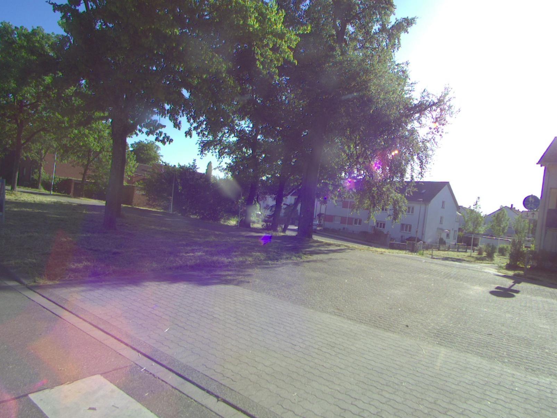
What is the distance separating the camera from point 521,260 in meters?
21.4

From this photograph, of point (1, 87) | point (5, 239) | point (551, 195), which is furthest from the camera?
point (551, 195)

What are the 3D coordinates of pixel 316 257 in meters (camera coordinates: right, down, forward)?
(1.34, 1.62, 11.80)

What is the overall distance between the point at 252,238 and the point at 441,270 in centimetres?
802

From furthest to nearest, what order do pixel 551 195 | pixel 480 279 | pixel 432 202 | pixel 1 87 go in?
pixel 432 202 > pixel 551 195 > pixel 1 87 > pixel 480 279

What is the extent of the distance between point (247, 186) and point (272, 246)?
46.4 ft

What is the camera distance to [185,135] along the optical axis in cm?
866

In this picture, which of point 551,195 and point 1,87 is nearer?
point 1,87

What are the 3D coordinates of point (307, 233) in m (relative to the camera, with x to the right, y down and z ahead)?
(1.60, 1.31, 18.90)

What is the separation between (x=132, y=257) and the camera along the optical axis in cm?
746

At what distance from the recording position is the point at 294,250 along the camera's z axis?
12.4 meters

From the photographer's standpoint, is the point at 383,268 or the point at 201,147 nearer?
the point at 383,268

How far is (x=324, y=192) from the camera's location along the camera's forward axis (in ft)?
92.0

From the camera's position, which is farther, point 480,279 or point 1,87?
point 1,87

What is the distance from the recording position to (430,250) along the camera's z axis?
3826cm

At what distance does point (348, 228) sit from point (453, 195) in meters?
17.0

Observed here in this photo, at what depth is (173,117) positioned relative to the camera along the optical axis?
873 cm

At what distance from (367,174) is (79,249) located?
20.6 meters

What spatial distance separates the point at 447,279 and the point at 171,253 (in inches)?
323

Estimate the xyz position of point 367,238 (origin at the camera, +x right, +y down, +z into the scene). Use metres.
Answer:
(11.46, 3.62, 43.64)

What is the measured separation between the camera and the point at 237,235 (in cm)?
1607

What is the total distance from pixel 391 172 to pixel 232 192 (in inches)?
525

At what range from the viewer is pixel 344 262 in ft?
37.4
